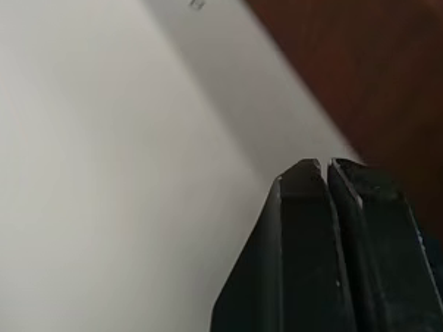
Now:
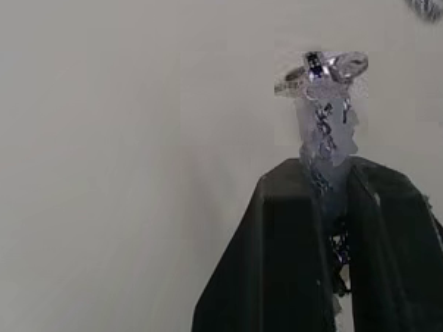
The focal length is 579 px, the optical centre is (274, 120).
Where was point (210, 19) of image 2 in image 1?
out of view
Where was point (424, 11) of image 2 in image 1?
out of view
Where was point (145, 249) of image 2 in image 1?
out of view
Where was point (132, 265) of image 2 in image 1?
out of view
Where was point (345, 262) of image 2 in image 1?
on the gripper
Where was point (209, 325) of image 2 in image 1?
on the gripper
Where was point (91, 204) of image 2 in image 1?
out of view
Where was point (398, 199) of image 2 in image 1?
on the gripper
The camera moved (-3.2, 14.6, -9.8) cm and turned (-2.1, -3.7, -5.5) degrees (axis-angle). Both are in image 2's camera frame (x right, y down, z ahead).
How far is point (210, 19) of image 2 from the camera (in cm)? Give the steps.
Match in image 1: out of view, so can't triangulate
Depth by eye ≈ 17.1 cm
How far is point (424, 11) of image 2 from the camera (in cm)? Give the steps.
Match in image 1: out of view, so can't triangulate
Depth by eye ≈ 17.7 cm
